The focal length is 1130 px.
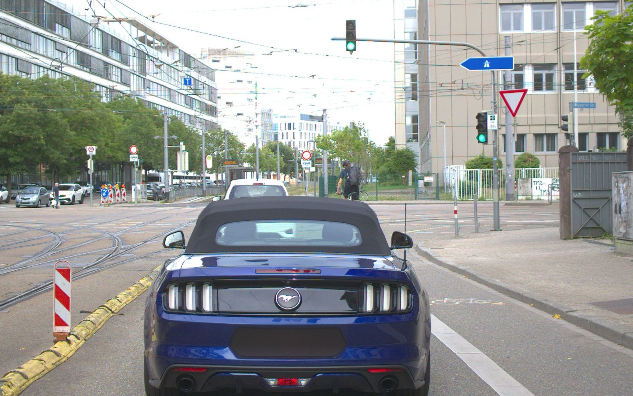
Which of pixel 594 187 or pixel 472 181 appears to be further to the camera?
pixel 472 181

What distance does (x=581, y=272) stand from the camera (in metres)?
17.1

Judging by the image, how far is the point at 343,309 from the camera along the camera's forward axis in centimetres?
656

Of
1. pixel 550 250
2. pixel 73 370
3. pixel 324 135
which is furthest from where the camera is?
pixel 324 135

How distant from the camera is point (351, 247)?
26.9 ft

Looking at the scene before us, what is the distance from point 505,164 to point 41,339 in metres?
64.9

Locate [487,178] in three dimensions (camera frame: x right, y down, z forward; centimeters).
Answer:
(1131, -102, 7399)

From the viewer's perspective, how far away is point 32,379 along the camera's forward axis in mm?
8013

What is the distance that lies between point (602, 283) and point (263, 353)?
9595 mm

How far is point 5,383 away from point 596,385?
14.6 feet

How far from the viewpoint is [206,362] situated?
6.53m

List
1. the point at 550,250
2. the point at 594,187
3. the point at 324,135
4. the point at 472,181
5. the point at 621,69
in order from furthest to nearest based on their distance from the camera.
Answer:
1. the point at 324,135
2. the point at 472,181
3. the point at 621,69
4. the point at 594,187
5. the point at 550,250

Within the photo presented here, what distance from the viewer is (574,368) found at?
930 cm

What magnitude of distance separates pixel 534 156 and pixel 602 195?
2007 inches

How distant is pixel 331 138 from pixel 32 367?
6916cm

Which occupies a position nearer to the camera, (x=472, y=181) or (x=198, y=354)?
(x=198, y=354)

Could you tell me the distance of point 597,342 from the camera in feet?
35.6

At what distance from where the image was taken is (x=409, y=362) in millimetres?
6613

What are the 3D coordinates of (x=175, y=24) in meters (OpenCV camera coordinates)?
(-3.34, -4.03, 27.10)

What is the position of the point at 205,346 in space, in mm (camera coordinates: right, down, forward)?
(-631, 877, 6552)

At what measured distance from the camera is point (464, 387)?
8.60 m

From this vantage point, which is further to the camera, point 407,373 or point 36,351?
point 36,351

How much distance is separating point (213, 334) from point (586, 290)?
8.94 meters
